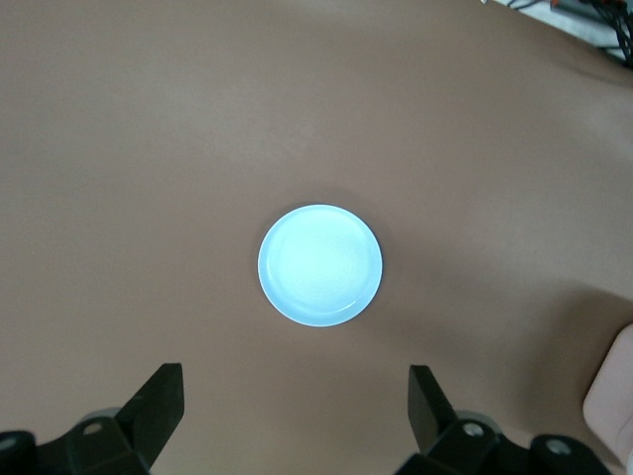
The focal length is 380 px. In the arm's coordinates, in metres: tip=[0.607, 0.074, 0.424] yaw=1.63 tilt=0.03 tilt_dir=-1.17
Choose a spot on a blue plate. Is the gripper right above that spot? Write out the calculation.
Blue plate: pixel (320, 264)
Where the gripper would land: (320, 255)
Gap right in the picture ≈ -0.001 m
Gap up in the picture ≈ -0.015 m
Picture right, in the arm's axes = (cos(yaw), sin(yaw)) = (cos(1.63), sin(1.63)) = (-0.059, 0.998)
Picture up, in the arm's axes = (-sin(yaw), cos(yaw)) = (-0.998, -0.059)
Move = gap right × picture right + gap up × picture up = -0.001 × (-0.059, 0.998) + (-0.015) × (-0.998, -0.059) = (0.015, 0.000) m
New position = tip + move = (0.607, 0.074) + (0.015, 0.000) = (0.622, 0.074) m
Distance to move = √(0.015² + 0.000²) = 0.015 m
Lined up (within 0.02 m)? 0.015 < 0.02, so yes
